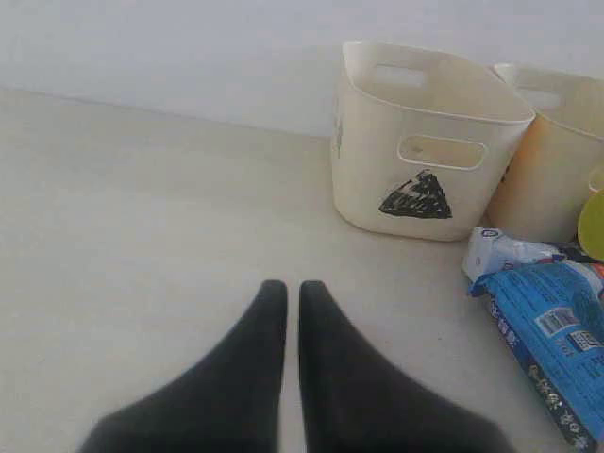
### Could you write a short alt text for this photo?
Two cream-coloured bins and some packaged items sit at the right side of a pale tabletop.

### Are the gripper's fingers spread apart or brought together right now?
The gripper looks closed or very nearly so, with only a thin gap between its dark fingers.

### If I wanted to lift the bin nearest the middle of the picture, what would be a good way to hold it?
By the handle cutouts near its rim.

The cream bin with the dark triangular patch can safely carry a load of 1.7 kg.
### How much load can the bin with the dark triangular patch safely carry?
It can safely carry 1.7 kg.

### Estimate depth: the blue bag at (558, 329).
26.4 centimeters.

